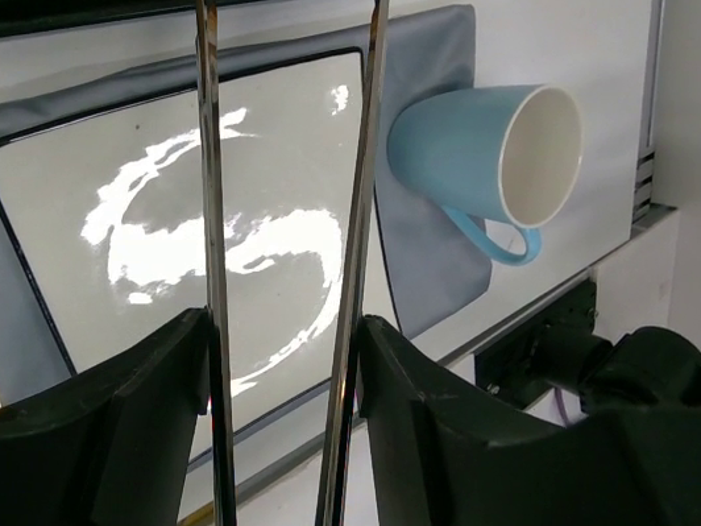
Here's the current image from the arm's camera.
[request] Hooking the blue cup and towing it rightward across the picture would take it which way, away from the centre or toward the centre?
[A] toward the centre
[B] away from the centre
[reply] B
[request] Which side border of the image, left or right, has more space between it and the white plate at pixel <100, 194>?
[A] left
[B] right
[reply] B
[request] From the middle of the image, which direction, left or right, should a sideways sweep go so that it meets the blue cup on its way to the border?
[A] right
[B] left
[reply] A
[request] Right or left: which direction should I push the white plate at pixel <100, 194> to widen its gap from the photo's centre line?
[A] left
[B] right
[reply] A
